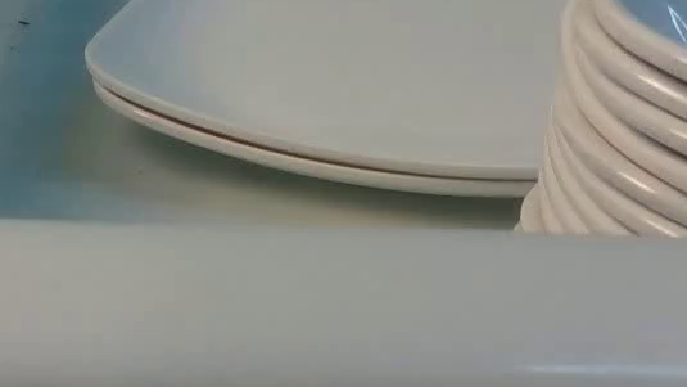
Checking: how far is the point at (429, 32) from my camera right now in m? 0.496 meters.
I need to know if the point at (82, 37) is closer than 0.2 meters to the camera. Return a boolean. False
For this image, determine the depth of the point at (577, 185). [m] 0.222 meters.
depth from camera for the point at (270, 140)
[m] 0.386 meters.
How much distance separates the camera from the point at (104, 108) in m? 0.471 meters.
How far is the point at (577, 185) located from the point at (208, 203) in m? 0.209 meters.
